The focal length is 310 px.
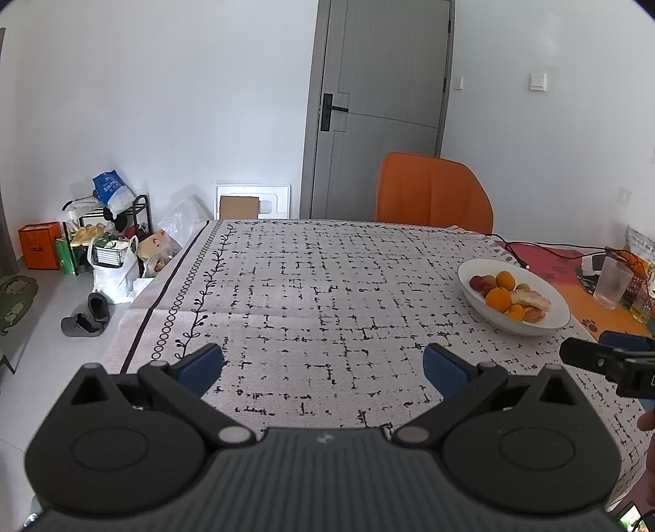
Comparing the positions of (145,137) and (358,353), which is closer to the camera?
(358,353)

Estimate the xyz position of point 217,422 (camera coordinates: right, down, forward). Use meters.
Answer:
(-0.025, 0.035, 0.062)

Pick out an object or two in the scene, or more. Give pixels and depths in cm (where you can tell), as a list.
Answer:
- orange chair (433, 194): 98.7 cm
- clear glass (612, 282)
- white bowl (549, 303): 36.7 cm

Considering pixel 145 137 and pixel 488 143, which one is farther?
pixel 145 137

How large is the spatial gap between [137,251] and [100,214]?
45.5cm

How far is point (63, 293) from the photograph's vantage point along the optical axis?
1.442 m

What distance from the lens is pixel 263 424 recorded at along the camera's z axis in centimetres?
23.2

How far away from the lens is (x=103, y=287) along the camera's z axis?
4.694 ft

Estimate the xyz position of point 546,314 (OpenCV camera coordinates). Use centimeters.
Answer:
(36.1, 6.7, 39.8)

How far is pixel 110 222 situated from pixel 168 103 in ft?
2.691

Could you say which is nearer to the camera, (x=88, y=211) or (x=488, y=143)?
(x=488, y=143)

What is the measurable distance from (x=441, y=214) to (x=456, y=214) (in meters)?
0.058

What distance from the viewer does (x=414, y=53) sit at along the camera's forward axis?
1.478m

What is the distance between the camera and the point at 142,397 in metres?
0.079

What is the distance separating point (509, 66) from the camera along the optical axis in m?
1.019

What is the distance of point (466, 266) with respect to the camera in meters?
0.469

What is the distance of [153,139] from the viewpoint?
1541 millimetres

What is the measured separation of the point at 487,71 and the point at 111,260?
2.314 m
